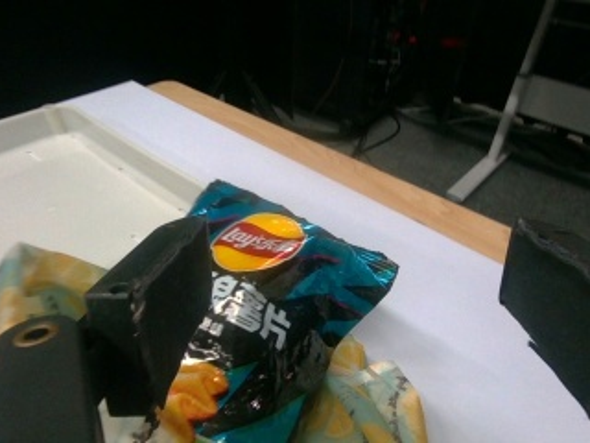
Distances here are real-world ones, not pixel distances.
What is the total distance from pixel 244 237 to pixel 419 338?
0.546 feet

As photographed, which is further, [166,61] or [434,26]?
[434,26]

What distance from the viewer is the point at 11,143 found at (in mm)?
513

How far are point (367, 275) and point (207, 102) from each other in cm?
52.7

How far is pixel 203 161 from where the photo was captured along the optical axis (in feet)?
1.67

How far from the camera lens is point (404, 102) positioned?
6.685ft

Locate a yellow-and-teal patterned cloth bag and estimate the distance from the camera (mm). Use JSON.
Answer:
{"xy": [26, 277], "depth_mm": 208}

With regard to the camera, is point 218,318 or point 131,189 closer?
point 218,318

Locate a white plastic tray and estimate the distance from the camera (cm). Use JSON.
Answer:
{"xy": [10, 174], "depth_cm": 47.9}

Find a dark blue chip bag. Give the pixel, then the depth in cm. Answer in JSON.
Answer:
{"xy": [283, 312], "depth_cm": 23.9}

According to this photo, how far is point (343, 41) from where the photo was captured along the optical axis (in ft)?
4.92

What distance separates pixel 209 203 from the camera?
29.8cm

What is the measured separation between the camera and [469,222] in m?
0.45

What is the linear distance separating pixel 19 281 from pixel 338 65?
1539 millimetres

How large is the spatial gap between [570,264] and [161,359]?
0.08 metres

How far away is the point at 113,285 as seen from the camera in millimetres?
68

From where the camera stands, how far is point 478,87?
1811mm

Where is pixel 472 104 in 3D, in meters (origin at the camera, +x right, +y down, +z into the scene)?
(0.861, -0.567, 1.888)

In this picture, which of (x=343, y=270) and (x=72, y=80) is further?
(x=72, y=80)

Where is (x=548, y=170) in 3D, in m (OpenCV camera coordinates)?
(1.068, -0.214, 1.624)
